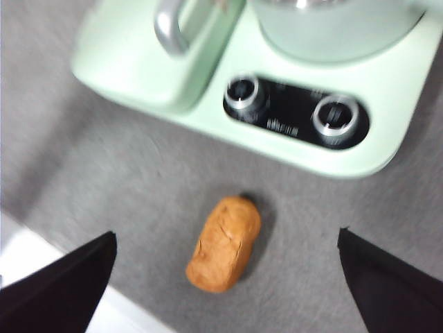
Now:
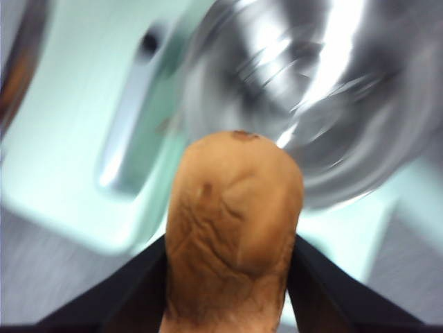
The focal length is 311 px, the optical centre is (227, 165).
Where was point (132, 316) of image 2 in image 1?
on the gripper
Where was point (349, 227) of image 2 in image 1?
[387, 80]
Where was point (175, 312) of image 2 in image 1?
moved
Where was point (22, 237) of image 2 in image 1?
[79, 141]
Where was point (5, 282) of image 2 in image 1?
[58, 182]
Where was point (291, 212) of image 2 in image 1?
moved
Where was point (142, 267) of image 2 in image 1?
on the gripper
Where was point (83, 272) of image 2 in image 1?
[127, 169]
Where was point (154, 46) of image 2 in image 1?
out of view
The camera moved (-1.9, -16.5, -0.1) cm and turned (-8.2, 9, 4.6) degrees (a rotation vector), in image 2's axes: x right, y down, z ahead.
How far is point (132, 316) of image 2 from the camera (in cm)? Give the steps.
Match in image 1: it moves with the camera, so can't triangulate
Depth ≈ 8.1 cm
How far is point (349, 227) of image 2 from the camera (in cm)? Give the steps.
Match in image 1: (387, 80)
Lens distortion: small
Without the rotation = (387, 80) rotated by (8.2, -9, -4.6) degrees = (327, 26)
Disparity in y = 26 − 227 = -201 px
Pixels from centre = 26 − 165 = -139 px
Depth = (focal length × move down − pixels from centre × move ahead) / disparity = (311 × (-16.5) − (-139) × (-0.1)) / (-201) = (-5131.5 − 13.9) / (-201) = -5145.4 / (-201) = 25.6 cm
